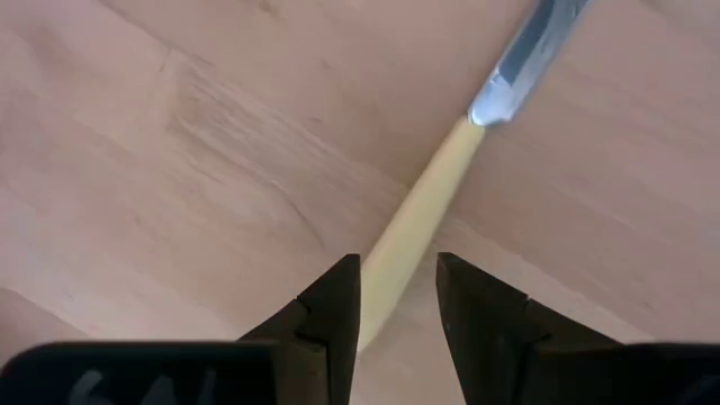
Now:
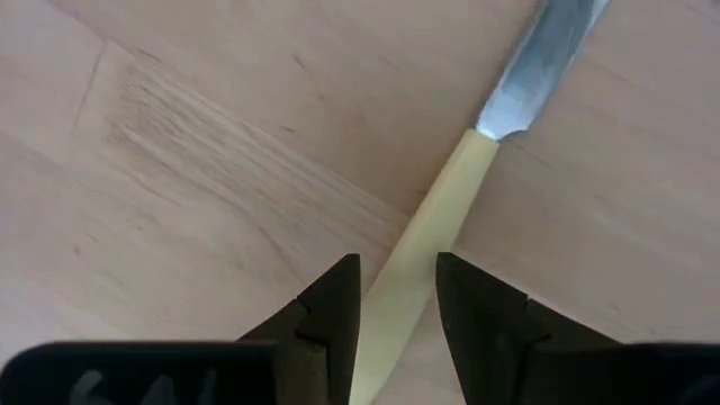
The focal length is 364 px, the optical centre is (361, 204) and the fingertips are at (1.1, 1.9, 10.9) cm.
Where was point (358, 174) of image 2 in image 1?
[371, 157]
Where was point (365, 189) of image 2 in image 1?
[376, 168]
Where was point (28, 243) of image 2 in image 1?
[98, 215]
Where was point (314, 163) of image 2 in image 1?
[335, 148]
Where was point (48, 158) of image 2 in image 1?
[118, 143]
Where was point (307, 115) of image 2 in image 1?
[329, 108]
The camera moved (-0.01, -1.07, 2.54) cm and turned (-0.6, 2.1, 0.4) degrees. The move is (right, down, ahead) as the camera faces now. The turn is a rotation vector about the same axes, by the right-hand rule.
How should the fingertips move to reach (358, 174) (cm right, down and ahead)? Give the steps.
In image 1: (371, 157)
Lens distortion: small
Corrected for the turn = (371, 157) rotated by (0.6, -2.1, -0.4) degrees = (357, 153)
Parallax in y = 153 − 174 = -21 px
Pixels from centre = 153 − 204 = -51 px
Depth = (focal length × move down − pixels from centre × move ahead) ÷ parallax = (364 × (-1.07) − (-51) × 2.54) ÷ (-21) = (-389.48 − (-129.54)) ÷ (-21) = -259.94 ÷ (-21) = 12.4 cm
Right of the camera = (x − centre x) × depth ÷ focal length = (358 − 361) × 12.4 ÷ 364 = -0.1 cm
Down from the camera = (y − centre y) × depth ÷ focal length = (174 − 204) × 12.4 ÷ 364 = -1.0 cm
Offset = (right, down, depth) − fingertips = (-0.1, -1.0, 12.4) − (1.1, 1.9, 10.9) = (-1.2, -2.9, 1.5) cm
Is that point where the fingertips would close? no
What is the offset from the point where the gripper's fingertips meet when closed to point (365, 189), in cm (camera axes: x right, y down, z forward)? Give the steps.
In image 1: (376, 168)
Lens distortion: small
Corrected for the turn = (376, 168) rotated by (0.6, -2.1, -0.4) degrees = (362, 164)
Parallax in y = 164 − 189 = -25 px
Pixels from centre = 164 − 204 = -40 px
Depth = (focal length × move down − pixels from centre × move ahead) ÷ parallax = (364 × (-1.07) − (-40) × 2.54) ÷ (-25) = (-389.48 − (-101.6)) ÷ (-25) = -287.88 ÷ (-25) = 11.5 cm
Right of the camera = (x − centre x) × depth ÷ focal length = (365 − 361) × 11.5 ÷ 364 = 0.1 cm
Down from the camera = (y − centre y) × depth ÷ focal length = (189 − 204) × 11.5 ÷ 364 = -0.5 cm
Offset = (right, down, depth) − fingertips = (0.1, -0.5, 11.5) − (1.1, 1.9, 10.9) = (-1.0, -2.4, 0.6) cm
Is that point where the fingertips would close? no
